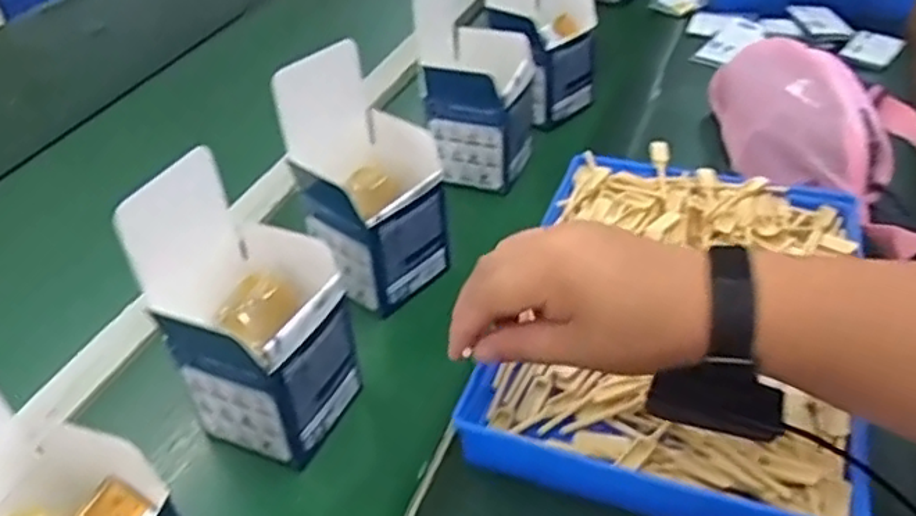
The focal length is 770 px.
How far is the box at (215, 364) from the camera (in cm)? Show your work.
Opposite edges: (180, 157), (316, 450)
True span: about 20.4 cm
Span in pixels = sqrt((316 - 180)^2 + (450 - 157)^2) = 323 px
Distance = focal length * true span / span in pixels = 770 * 20.4 / 323 = 48.6 cm
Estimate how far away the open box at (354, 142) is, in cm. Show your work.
Opposite edges: (330, 45), (402, 305)
True span: about 20.5 cm
Span in pixels = sqrt((402 - 330)^2 + (305 - 45)^2) = 270 px
Distance = focal length * true span / span in pixels = 770 * 20.5 / 270 = 58.5 cm
